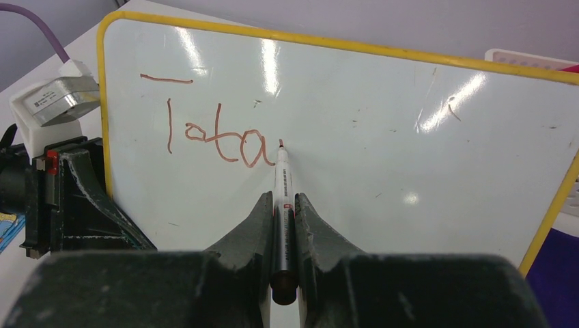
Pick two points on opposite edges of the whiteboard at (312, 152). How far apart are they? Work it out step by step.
Actual span ~ 34.5 cm
Edges: (103, 125), (560, 185)
Span in pixels = sqrt((560 - 103)**2 + (185 - 125)**2) = 461 px
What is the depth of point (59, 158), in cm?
23.5
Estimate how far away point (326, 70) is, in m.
0.201
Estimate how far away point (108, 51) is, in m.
0.233
